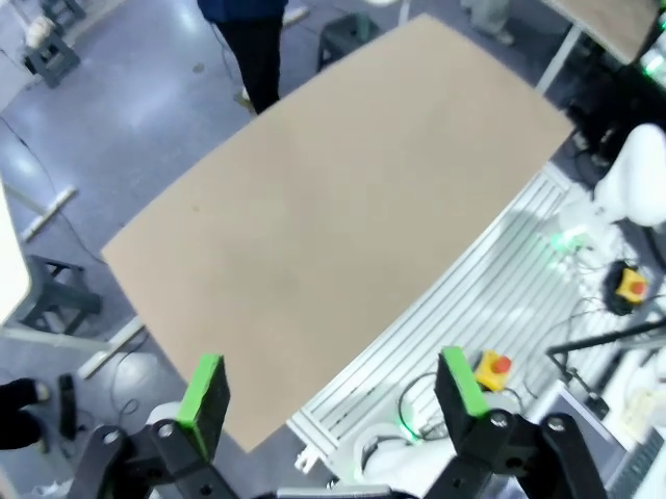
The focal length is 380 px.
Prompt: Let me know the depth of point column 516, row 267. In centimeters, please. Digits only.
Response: 92.2

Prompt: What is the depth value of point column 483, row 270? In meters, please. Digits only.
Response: 0.922

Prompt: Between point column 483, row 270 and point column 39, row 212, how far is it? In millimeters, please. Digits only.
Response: 2335

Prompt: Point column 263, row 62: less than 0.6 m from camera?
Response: no

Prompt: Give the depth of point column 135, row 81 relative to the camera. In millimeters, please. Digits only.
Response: 2141

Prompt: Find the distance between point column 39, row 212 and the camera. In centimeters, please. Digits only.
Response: 177.8

